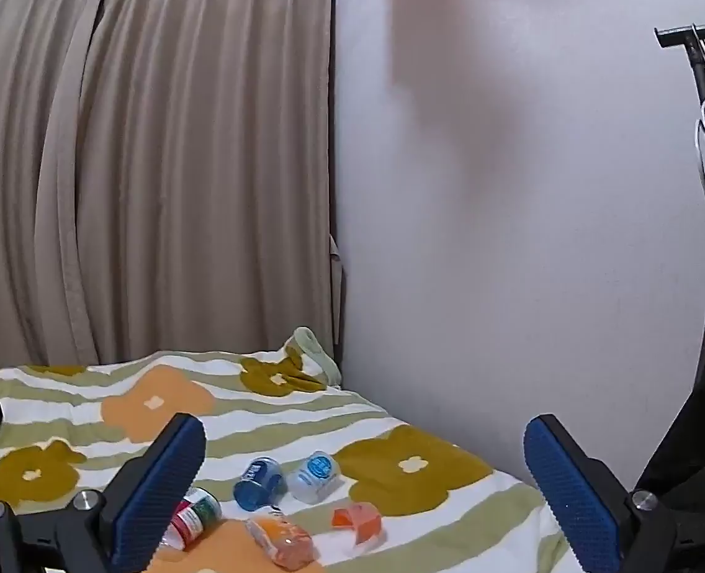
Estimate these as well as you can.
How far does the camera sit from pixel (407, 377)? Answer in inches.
Roughly 46.0 inches from the viewpoint.
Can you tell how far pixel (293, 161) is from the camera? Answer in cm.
Depth: 142.0 centimetres.
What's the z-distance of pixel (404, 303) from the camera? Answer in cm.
Roughly 117.6 centimetres from the viewpoint.
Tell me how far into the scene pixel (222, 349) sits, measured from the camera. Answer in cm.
131.0 centimetres.
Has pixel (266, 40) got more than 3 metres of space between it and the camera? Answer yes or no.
no
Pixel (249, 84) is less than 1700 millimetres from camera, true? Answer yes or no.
yes
